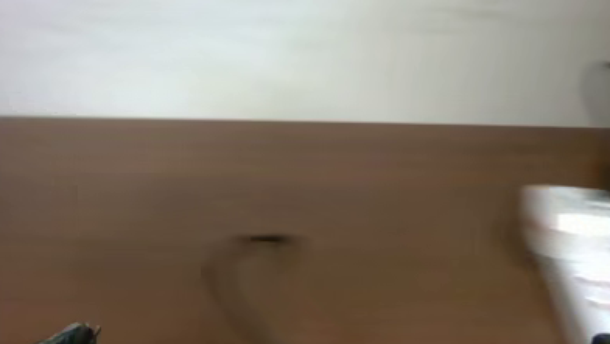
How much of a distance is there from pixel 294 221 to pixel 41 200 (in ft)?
0.81

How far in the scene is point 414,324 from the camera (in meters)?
0.33

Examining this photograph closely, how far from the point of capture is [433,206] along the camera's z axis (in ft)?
1.47

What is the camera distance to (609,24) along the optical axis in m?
0.53

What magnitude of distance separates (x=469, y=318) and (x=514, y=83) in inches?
13.56

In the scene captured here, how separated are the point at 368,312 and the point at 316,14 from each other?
0.36 m

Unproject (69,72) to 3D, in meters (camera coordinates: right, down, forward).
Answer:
(-0.290, -0.124, 0.649)

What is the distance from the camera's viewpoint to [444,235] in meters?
0.41

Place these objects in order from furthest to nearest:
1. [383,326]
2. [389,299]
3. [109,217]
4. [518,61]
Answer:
[518,61], [109,217], [389,299], [383,326]

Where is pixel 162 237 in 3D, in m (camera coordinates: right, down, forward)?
(-0.117, 0.055, 0.433)

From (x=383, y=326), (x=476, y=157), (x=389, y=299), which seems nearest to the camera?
(x=383, y=326)

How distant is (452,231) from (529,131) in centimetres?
23.7

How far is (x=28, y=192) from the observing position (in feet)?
1.68

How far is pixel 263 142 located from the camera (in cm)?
58.7

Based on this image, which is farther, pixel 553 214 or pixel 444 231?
pixel 444 231

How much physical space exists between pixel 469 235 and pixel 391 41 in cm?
26.3

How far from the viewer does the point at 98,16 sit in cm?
60.9

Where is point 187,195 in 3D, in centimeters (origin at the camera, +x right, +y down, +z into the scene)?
(-11.0, 2.2, 49.0)

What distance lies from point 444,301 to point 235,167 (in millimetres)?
271

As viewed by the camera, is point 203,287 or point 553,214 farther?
point 203,287

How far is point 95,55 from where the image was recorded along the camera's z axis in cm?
63.3

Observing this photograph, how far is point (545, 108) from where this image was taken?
58.1 centimetres

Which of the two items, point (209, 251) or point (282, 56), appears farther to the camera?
point (282, 56)
